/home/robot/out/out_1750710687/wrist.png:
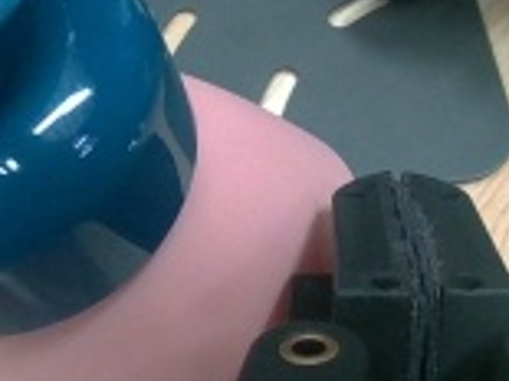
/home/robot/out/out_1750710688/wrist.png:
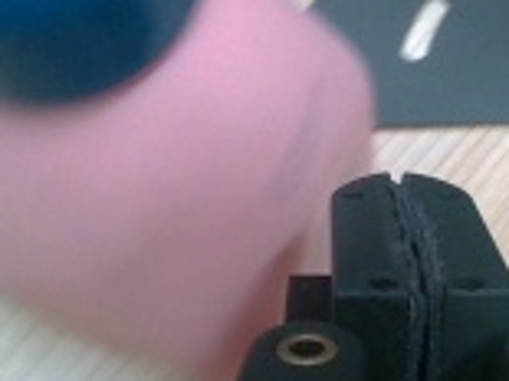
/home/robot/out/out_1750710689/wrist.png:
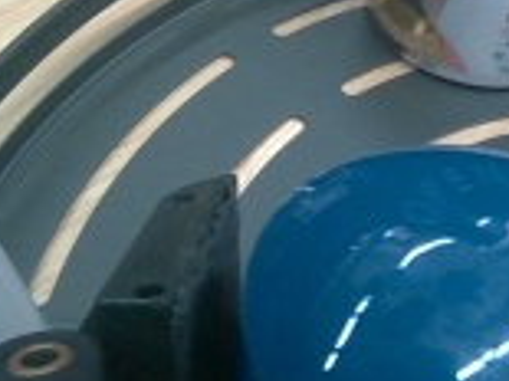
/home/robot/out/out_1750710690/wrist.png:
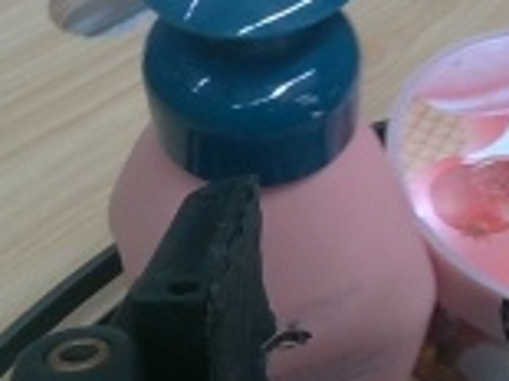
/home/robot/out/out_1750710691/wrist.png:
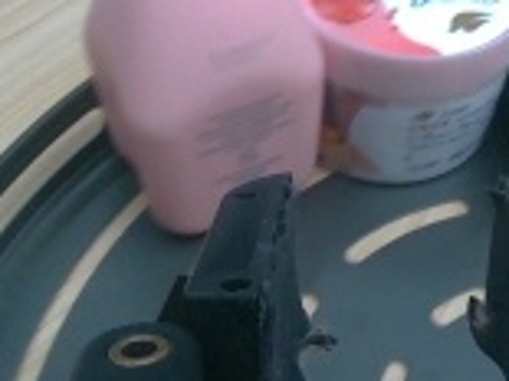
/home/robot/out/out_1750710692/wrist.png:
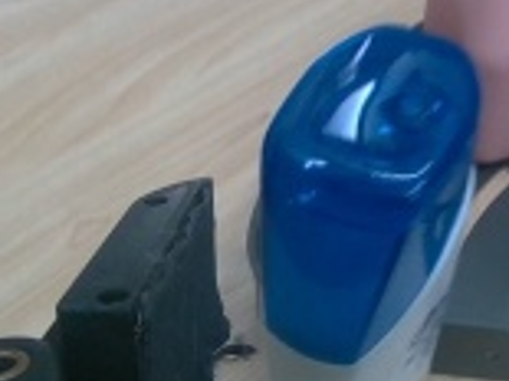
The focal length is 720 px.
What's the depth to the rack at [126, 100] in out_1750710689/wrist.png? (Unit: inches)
10.4 inches
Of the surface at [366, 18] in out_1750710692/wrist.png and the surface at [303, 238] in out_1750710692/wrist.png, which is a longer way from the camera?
the surface at [366, 18] in out_1750710692/wrist.png
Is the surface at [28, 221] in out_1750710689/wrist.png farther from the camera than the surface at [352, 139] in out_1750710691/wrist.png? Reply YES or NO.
NO
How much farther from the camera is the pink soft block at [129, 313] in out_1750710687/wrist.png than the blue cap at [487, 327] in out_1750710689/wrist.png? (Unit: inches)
0.9 inches
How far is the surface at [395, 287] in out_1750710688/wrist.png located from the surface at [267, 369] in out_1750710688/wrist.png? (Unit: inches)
0.7 inches
